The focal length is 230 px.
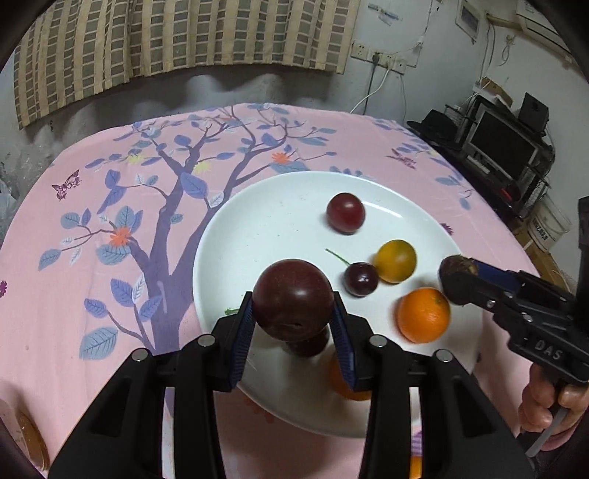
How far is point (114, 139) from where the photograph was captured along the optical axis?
306mm

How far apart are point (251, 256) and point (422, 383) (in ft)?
0.51

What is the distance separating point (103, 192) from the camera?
0.22 metres

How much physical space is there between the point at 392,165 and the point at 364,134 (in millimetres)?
127

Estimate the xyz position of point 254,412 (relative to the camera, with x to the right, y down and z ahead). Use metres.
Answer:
(-0.023, 0.108, 0.113)

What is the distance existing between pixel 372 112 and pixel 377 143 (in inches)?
28.56

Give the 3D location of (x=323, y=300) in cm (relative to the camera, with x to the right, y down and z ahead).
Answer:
(1.5, 2.6, 10.1)

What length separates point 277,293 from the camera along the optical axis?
9.7 centimetres

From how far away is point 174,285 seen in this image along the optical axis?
0.16 m

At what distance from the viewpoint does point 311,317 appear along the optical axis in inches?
3.83

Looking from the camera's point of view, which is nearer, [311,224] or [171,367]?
[171,367]

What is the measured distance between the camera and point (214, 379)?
0.210 ft

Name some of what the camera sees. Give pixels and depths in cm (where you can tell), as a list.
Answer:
- smooth dark red plum (293,299): 9.5 cm
- cup (22,435)
- white plate (258,228): 20.6 cm
- pink tablecloth (110,258): 16.6 cm
- yellow-orange tomato (395,261): 17.5 cm
- dark cherry (361,279): 16.7 cm

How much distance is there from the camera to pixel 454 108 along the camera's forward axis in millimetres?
917

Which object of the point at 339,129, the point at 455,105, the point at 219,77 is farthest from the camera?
the point at 455,105

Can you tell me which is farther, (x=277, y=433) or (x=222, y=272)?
(x=222, y=272)

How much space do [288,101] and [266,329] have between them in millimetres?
980

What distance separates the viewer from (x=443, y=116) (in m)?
0.82
